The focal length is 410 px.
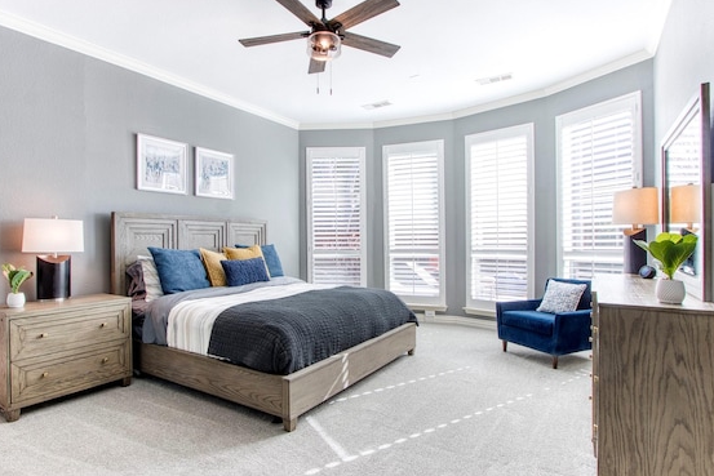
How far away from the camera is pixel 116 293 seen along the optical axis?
3.73 m

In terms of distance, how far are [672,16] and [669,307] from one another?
2.38 metres

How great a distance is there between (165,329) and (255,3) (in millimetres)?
2556

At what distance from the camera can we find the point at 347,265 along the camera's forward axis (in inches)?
239

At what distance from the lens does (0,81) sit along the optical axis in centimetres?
308

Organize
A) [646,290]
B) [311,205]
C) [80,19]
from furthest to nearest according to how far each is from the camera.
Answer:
[311,205]
[80,19]
[646,290]

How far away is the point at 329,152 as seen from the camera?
20.1 feet

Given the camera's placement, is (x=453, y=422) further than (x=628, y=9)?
No

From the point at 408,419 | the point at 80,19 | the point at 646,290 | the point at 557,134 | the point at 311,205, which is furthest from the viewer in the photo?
the point at 311,205

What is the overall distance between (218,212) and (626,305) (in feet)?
14.0

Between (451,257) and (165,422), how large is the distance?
408 cm

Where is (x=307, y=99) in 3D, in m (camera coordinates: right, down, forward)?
(-0.61, -1.72, 5.11)

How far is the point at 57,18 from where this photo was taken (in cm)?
316

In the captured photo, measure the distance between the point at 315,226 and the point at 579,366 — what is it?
383cm

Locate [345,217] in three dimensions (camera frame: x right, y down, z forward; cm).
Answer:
(-18, -30, 608)

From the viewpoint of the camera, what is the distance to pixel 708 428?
5.23 feet

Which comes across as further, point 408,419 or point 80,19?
point 80,19

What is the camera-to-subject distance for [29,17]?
3.14 meters

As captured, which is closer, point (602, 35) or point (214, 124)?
point (602, 35)

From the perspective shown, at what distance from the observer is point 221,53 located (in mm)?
3796

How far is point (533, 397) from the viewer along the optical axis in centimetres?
302

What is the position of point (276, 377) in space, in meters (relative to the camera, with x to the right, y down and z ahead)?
(-0.51, 0.88, 2.54)

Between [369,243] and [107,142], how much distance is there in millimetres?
3505
